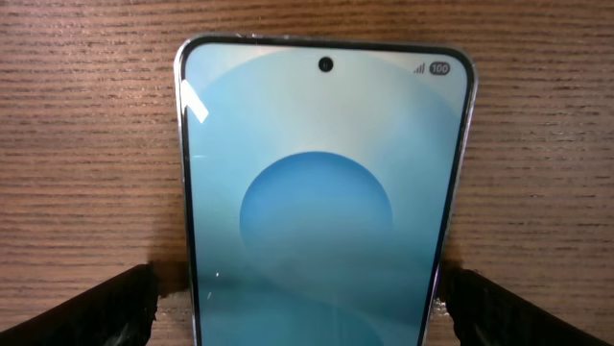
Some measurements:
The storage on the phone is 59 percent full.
[request] What's the distance to the phone @ [311, 322] from the camera position? Roughly is fine. Reply in plain English.
[reply] The phone @ [311, 322] is at a depth of 0.09m.
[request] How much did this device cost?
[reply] Can't tell from the photo
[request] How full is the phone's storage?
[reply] The phone's storage is 59 percent full.
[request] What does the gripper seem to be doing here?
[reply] Reaching to grasp a phone
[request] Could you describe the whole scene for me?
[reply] A smartphone with a pale blue screen showing rounded shapes lies on a brown wood-grain surface. Two dark gripper fingers come in from the bottom of the view, one on each side of the phone.
